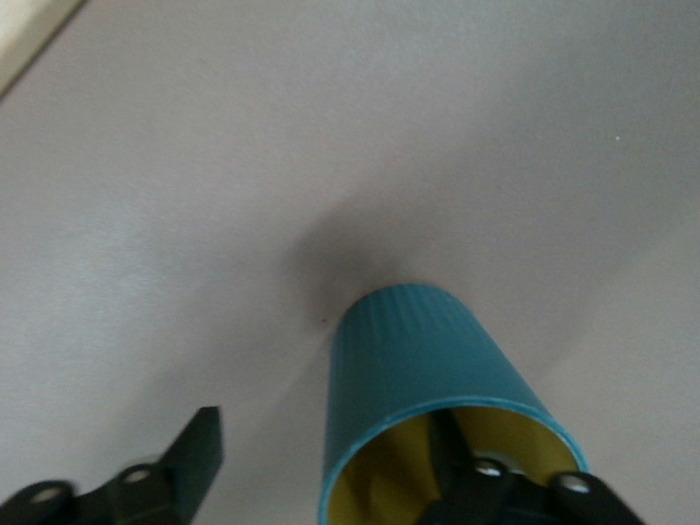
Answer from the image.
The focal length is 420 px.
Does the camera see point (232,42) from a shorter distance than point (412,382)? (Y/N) N
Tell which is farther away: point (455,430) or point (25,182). Probably point (25,182).
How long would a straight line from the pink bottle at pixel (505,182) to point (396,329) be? I'd need a view that shows the pink bottle, and this one doesn't.
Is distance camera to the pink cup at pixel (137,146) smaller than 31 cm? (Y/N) I don't see the pink cup anywhere in the frame.
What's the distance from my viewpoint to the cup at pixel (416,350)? It's 14.6 cm away.
